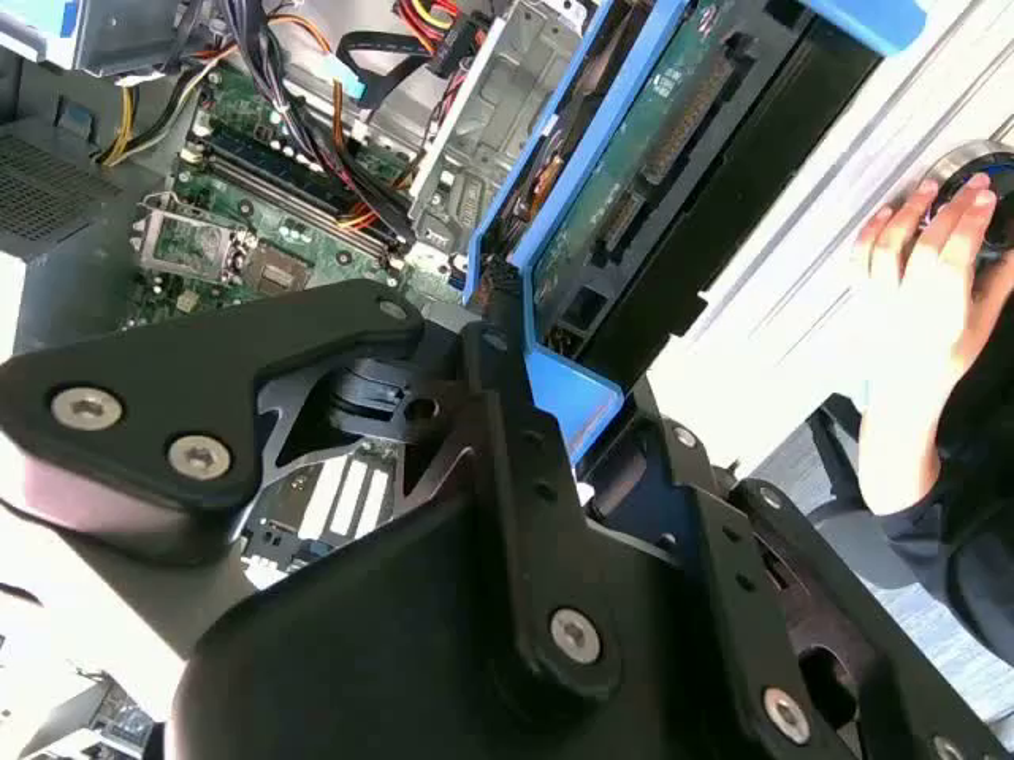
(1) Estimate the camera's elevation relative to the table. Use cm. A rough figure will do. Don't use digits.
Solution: Forty-five centimetres.
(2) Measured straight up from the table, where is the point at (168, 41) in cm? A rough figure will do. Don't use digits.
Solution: Eight centimetres.
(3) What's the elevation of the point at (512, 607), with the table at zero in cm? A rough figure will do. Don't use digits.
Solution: Forty-one centimetres.
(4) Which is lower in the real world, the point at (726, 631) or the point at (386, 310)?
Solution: The point at (386, 310).
